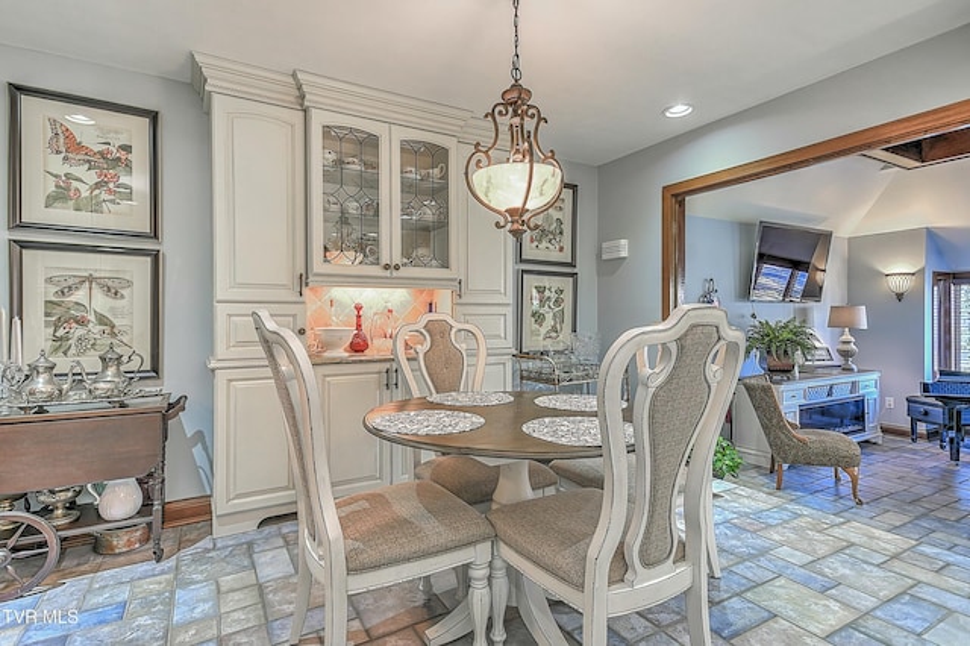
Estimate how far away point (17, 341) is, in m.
2.199
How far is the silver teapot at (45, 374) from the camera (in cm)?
224.0
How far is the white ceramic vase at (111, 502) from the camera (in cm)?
239.6
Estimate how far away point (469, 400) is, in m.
2.291
